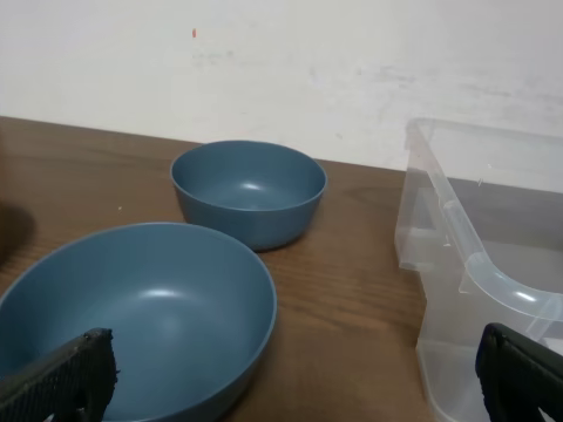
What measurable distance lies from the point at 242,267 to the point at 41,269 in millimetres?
136

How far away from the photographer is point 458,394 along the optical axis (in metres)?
0.233

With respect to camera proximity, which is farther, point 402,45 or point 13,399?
point 402,45

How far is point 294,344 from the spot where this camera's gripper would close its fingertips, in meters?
0.216

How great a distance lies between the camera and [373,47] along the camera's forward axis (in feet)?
1.689

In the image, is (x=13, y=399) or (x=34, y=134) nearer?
(x=13, y=399)

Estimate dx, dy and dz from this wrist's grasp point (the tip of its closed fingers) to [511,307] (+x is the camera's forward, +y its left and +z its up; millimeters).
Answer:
(76, -105, -10)

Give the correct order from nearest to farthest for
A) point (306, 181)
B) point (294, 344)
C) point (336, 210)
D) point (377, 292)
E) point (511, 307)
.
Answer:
point (511, 307) < point (294, 344) < point (377, 292) < point (306, 181) < point (336, 210)

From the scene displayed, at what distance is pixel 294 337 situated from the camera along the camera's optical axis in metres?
0.305

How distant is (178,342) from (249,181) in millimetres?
245

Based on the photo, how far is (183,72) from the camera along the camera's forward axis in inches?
22.16

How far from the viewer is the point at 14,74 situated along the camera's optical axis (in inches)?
23.42

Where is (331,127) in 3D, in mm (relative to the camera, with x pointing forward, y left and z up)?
(580, -76, 128)

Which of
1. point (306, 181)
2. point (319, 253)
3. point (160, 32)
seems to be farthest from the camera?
point (160, 32)

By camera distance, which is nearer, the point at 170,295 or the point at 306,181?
the point at 170,295

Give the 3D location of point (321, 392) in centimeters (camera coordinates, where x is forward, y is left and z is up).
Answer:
(26.5, -2.9, -12.7)

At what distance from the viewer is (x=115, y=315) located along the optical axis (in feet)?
0.963

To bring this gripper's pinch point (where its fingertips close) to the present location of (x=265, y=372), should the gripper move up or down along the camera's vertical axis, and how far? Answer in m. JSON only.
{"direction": "down", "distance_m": 0.083}

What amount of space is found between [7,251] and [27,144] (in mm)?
259

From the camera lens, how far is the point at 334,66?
0.534 m

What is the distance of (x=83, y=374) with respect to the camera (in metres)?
0.087

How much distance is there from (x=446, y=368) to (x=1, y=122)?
70.9cm

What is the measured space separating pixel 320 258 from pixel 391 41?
1.046 ft

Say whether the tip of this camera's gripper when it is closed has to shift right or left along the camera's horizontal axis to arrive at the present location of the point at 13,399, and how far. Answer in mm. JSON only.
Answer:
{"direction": "left", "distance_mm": 48}

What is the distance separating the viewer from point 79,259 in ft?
0.918

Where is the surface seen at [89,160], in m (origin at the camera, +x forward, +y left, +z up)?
(0.532, 0.266, 0.071)

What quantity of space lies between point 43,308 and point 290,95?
0.424 m
